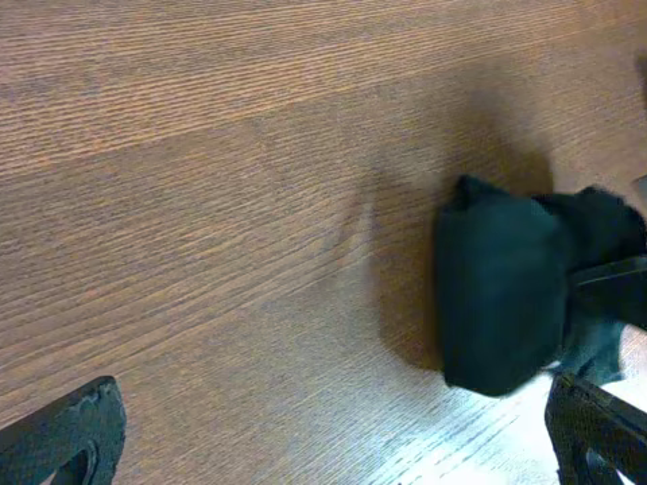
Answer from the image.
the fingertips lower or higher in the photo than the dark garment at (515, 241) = Lower.
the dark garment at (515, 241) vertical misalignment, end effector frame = 2.2 inches down.
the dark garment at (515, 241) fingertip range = 9.3 inches.
